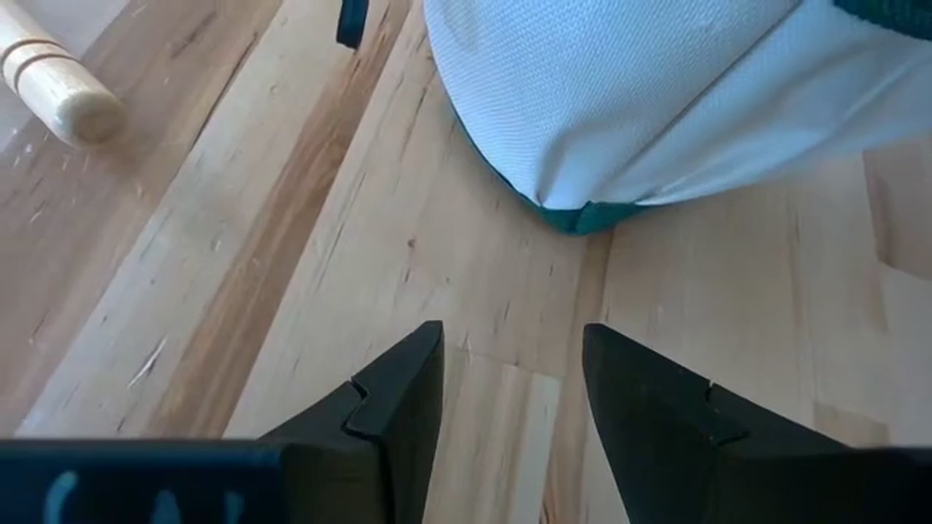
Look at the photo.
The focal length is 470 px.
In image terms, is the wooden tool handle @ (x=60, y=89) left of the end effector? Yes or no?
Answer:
yes
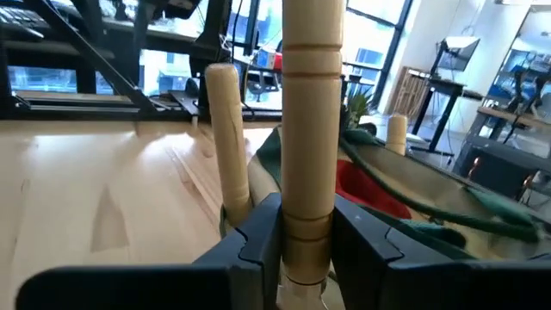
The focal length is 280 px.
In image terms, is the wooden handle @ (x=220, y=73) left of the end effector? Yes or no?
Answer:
yes
